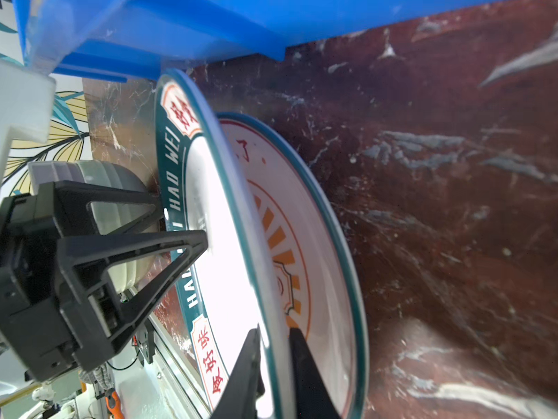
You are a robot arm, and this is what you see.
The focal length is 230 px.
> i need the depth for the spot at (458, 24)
Roughly 8.0 centimetres.
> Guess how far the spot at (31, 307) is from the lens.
10.6 centimetres.
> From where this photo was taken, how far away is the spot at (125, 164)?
36.6 centimetres from the camera.
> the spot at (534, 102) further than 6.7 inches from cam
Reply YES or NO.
NO
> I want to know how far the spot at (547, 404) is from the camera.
8.2 centimetres or so.
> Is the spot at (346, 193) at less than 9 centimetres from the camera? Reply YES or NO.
NO
